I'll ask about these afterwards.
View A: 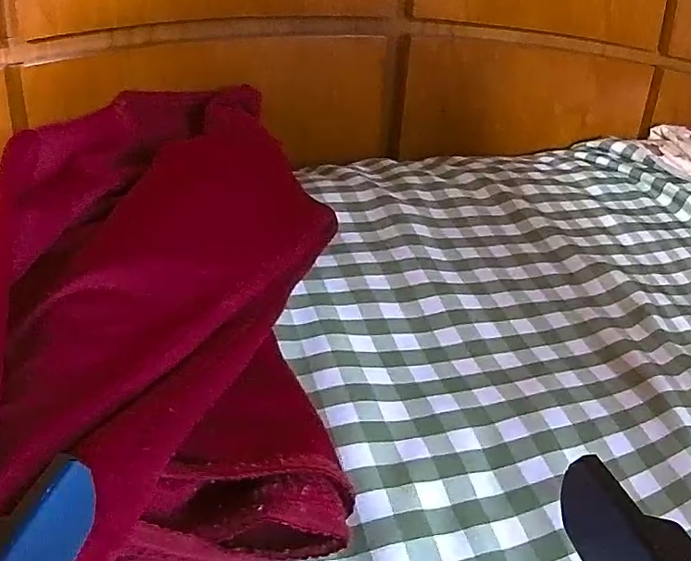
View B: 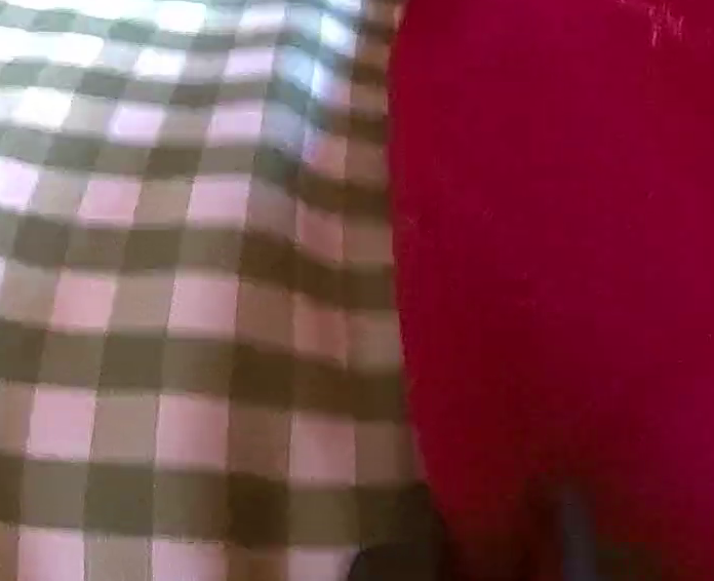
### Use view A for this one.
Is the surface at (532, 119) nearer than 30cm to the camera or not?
No.

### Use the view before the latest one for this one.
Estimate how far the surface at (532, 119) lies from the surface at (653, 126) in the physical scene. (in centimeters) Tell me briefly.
~21.7cm

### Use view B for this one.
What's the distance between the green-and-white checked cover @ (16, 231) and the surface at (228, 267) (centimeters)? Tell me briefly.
Approximately 5.3cm.

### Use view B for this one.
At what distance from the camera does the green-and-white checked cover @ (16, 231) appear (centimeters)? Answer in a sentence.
I'd estimate 13.2cm.

